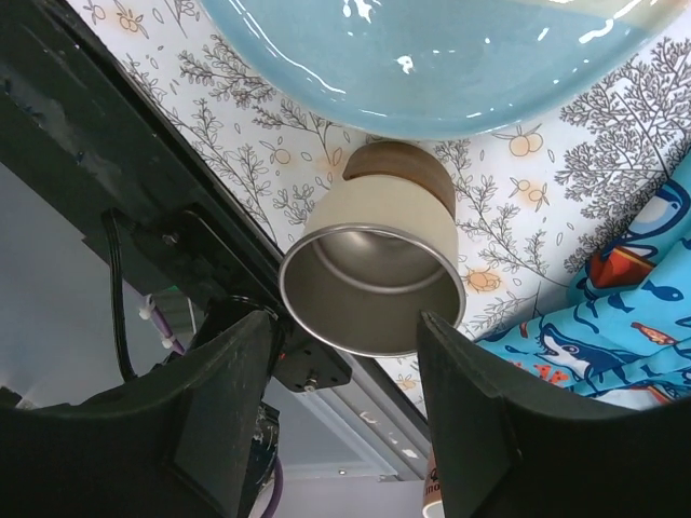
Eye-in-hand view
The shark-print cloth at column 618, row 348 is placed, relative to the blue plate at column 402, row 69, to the right in this shot.
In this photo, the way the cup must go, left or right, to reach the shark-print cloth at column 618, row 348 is right.
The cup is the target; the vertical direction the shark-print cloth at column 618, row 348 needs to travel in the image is up.
